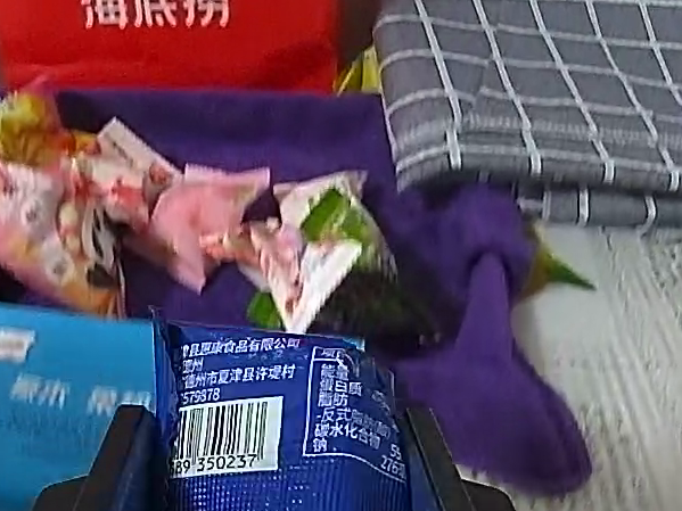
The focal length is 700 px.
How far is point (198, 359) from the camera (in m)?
0.117
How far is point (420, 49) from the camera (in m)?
0.402
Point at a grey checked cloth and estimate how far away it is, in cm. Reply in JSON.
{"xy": [631, 85], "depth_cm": 39.6}
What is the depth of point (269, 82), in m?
0.439
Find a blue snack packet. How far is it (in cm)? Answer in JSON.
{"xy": [282, 460], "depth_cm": 10.0}
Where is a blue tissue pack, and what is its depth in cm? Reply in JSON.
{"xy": [23, 394], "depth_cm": 22.5}
